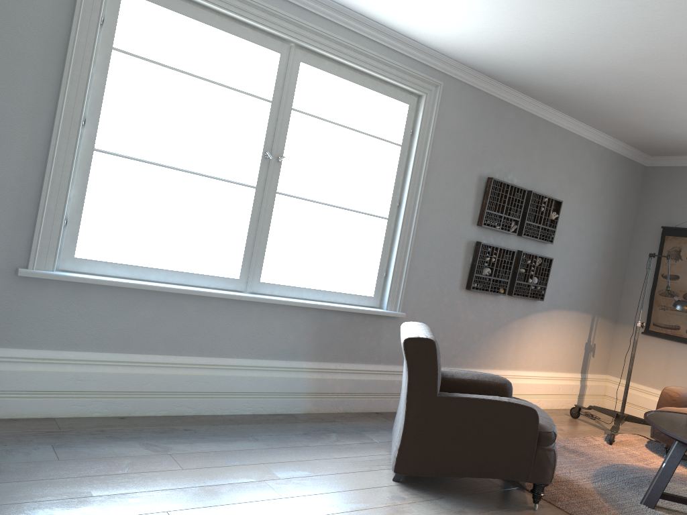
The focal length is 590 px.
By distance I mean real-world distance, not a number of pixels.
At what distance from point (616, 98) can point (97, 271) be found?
13.2 ft

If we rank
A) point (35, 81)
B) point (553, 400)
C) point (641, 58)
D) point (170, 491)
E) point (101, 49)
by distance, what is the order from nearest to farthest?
point (170, 491)
point (35, 81)
point (101, 49)
point (641, 58)
point (553, 400)

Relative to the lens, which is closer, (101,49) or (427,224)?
(101,49)

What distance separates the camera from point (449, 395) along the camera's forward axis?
314 cm

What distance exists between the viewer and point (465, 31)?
13.0 ft

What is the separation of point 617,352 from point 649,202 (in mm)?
1634

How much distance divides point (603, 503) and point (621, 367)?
3.30 metres

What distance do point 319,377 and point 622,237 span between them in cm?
393

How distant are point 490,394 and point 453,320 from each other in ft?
4.22

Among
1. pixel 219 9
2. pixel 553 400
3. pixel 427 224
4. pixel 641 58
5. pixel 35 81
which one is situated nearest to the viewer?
pixel 35 81

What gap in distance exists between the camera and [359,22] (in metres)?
4.04

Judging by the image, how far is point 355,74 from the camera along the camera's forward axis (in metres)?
4.16

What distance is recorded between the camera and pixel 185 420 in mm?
3537

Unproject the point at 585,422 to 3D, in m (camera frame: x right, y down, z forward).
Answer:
(2.24, 1.57, 5.50)

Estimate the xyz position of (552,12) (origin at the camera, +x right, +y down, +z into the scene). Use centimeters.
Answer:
(121, -140, 344)

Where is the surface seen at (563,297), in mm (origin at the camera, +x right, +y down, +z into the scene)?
(2158, 429, 5825)

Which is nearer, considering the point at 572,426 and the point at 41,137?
the point at 41,137

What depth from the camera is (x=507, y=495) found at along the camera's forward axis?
328cm

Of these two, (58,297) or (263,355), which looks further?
(263,355)

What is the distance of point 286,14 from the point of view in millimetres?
3715

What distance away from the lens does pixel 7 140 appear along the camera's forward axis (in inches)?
116

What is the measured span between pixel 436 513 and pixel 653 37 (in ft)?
9.73

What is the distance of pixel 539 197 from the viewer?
17.5 feet
